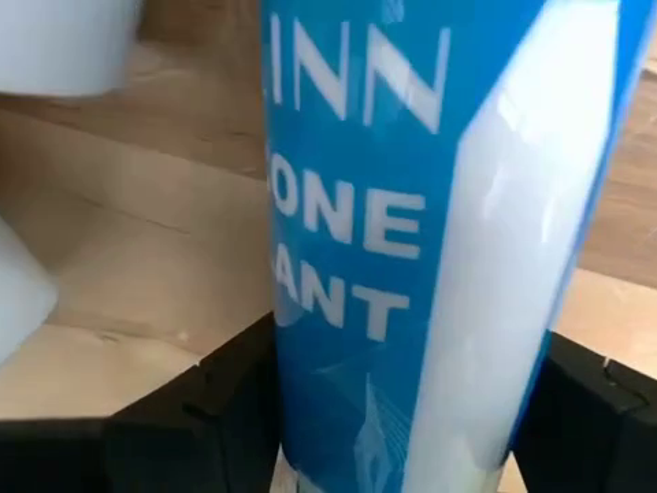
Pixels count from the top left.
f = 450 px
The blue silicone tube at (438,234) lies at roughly 0.058m from the camera.
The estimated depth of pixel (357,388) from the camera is 0.070m.
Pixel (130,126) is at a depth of 0.100m.
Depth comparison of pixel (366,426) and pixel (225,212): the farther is pixel (225,212).
